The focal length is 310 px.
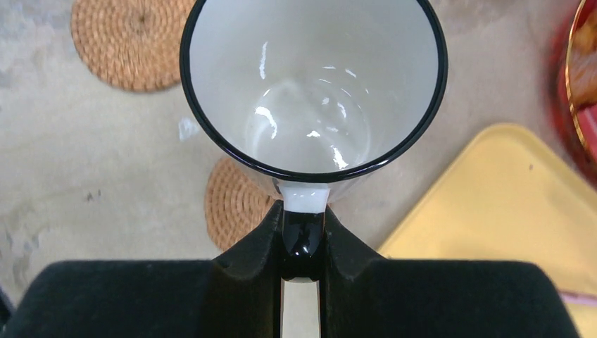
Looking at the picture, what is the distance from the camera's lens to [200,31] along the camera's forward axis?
0.108 metres

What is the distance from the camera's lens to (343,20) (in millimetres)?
128

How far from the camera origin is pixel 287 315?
0.235 m

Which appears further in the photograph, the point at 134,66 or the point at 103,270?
the point at 134,66

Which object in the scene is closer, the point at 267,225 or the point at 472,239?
the point at 267,225

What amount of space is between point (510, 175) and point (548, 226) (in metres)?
0.052

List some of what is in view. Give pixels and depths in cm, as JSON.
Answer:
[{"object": "white mug", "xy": [310, 92], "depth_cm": 15.5}]

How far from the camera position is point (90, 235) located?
23.2 cm

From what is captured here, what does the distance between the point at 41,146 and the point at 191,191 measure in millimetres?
121

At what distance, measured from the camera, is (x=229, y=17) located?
0.118 m

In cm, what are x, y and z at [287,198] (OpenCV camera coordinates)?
(-0.6, 0.8, 10.7)

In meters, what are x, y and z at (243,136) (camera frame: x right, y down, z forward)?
(-0.029, -0.018, 0.145)

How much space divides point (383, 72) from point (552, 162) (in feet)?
0.690

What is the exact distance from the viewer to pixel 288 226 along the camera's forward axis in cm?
10.4

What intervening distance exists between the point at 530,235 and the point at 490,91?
12.3 cm

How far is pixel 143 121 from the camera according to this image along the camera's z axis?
0.781ft

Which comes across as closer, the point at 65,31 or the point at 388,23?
the point at 388,23

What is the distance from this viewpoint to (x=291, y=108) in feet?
0.509
